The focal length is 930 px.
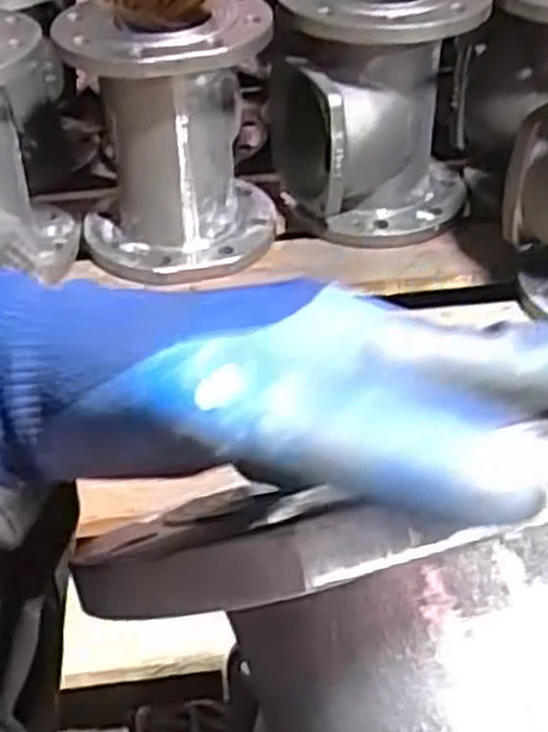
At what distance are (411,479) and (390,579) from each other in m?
0.080

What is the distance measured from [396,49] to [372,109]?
65mm

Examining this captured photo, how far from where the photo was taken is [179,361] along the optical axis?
20.8cm

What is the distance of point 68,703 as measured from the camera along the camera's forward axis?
0.711 metres

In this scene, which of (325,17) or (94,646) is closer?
(94,646)

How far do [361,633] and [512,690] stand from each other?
0.144ft

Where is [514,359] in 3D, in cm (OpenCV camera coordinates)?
(6.4, -0.2, 25.1)

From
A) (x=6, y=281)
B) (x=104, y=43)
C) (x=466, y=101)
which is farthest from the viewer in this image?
(x=466, y=101)

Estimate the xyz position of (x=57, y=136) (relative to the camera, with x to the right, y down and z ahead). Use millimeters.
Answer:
(-281, -298, 1192)

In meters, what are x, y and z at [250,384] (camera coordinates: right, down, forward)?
(-0.005, 0.004, 0.201)

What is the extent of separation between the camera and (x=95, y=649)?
24.37 inches

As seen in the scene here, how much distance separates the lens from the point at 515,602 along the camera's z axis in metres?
0.263

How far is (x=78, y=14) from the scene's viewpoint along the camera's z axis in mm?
925

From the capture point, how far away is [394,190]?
102.1cm

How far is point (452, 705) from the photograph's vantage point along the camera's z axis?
262 mm

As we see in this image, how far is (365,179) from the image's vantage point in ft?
3.280

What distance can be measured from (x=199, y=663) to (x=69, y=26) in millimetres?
627

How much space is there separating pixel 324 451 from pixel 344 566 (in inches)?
1.83

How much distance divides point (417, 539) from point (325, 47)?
0.815 m

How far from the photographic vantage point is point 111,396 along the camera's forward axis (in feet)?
0.701

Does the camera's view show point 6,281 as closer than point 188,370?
No

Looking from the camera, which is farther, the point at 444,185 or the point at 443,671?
the point at 444,185

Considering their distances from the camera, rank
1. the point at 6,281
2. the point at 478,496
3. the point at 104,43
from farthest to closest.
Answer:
1. the point at 104,43
2. the point at 6,281
3. the point at 478,496
